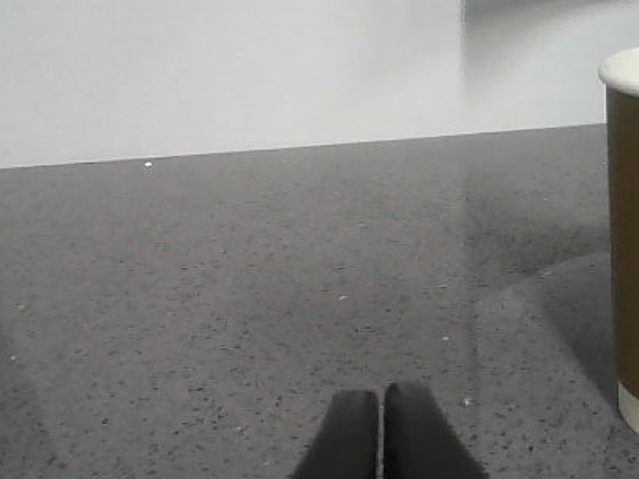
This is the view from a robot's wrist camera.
what is distance of the surface at 439,93 to the camera
Options: 39 cm | 65 cm
65 cm
Say whether the surface at 633,448 sits closer to the lens than the surface at 302,153 does.
Options: No | Yes
Yes
Depth estimate for the surface at 485,443, please.
Options: 53 cm | 28 cm
28 cm
camera to the surface at 617,363 distance pls
Options: 16 cm | 29 cm | 9 cm
29 cm
how far the surface at 439,93 from the surface at 485,443
Options: 42 cm | 86 cm
42 cm
